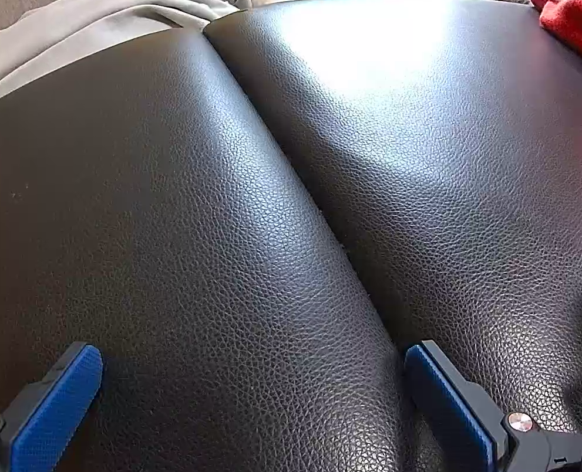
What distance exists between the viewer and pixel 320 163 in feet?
0.574

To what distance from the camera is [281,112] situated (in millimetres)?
203

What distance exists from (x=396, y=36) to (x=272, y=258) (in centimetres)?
23.0

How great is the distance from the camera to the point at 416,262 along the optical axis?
139mm

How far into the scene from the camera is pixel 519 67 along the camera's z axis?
24.4cm

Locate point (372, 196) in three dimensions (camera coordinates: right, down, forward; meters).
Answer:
(0.037, -0.017, 0.159)

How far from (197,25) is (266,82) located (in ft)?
1.345

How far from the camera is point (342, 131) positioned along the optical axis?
0.606ft

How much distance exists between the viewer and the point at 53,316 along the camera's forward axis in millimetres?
129

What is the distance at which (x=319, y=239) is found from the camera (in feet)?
0.502

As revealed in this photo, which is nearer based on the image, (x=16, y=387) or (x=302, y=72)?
(x=16, y=387)

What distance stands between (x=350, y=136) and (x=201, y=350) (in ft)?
0.418

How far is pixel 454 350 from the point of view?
0.117m

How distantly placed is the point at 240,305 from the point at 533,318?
0.391 ft

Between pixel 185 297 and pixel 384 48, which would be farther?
pixel 384 48

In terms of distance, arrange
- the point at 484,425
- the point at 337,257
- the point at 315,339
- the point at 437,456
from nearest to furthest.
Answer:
the point at 484,425 → the point at 437,456 → the point at 315,339 → the point at 337,257

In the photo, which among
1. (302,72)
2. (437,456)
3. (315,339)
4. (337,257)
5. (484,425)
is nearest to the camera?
(484,425)

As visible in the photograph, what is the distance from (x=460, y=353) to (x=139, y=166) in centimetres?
17.7

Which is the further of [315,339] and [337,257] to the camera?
[337,257]

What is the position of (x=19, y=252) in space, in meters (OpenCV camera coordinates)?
(-0.140, 0.009, 0.150)

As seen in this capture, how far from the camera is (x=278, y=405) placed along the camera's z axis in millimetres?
110

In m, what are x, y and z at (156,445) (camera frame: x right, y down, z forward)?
(-0.043, 0.071, 0.100)

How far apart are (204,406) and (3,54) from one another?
66.6cm
